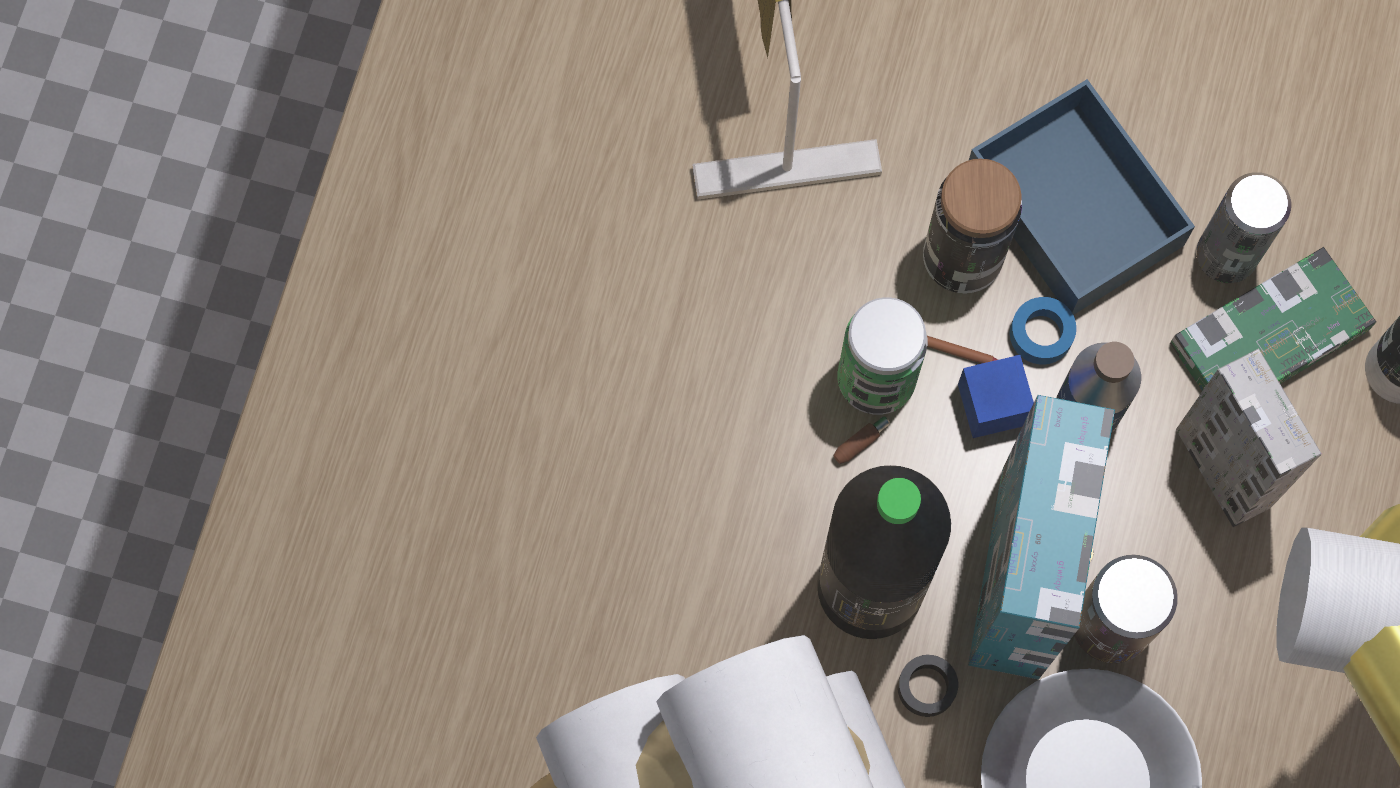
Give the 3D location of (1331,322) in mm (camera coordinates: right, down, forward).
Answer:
(528, -60, 2142)

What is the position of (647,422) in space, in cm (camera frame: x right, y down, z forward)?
(-4.4, 2.4, 214.4)

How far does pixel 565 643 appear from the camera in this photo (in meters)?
2.093

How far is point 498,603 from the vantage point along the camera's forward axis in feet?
6.897

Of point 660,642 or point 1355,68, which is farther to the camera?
point 1355,68

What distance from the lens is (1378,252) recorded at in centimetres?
218.6

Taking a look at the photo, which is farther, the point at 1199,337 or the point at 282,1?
the point at 282,1

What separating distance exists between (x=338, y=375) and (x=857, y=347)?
1.469ft

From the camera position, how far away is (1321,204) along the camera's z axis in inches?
86.52

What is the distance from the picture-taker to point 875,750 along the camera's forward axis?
1.849 metres

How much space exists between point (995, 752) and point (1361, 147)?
0.623m

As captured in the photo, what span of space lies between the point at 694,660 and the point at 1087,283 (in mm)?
464

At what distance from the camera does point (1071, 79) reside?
7.312 feet

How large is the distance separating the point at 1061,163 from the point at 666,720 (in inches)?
30.44

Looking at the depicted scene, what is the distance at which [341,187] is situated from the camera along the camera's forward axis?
2201 mm

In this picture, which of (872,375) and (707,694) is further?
(872,375)

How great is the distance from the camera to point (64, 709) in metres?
2.803
